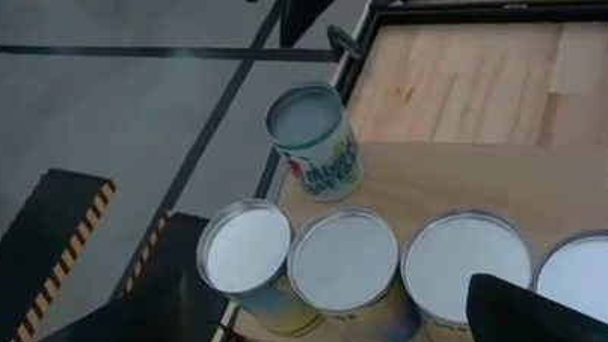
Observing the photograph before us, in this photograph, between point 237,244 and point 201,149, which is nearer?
point 237,244

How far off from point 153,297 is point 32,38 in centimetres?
374.8

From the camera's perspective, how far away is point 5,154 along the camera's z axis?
2552mm

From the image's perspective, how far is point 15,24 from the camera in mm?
3485

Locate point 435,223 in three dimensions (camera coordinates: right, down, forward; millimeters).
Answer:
(74, 30, 275)

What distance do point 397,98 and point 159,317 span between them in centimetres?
62.3

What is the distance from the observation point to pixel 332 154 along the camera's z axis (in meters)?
0.37

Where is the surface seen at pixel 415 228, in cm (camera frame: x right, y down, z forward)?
(8.8, 4.6, 38.8)

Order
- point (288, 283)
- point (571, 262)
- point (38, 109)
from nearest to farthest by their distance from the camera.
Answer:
1. point (571, 262)
2. point (288, 283)
3. point (38, 109)

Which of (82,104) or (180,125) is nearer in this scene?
(180,125)

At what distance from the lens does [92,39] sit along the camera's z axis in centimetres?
297.7

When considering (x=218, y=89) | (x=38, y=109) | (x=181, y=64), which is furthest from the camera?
(x=38, y=109)

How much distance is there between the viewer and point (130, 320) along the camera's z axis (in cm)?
7.6

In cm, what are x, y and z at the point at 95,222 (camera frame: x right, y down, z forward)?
(-83.9, 20.7, 193.5)

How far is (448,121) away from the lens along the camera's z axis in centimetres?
62.2

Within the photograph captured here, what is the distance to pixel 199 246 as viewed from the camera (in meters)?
0.33

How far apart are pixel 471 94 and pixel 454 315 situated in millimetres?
445

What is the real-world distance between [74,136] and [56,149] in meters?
0.11

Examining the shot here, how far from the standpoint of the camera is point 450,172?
40.7 cm

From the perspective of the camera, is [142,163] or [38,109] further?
[38,109]

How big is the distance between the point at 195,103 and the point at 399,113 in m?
1.71

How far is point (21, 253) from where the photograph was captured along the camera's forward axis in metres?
1.89

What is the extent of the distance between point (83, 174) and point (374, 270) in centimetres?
208.8
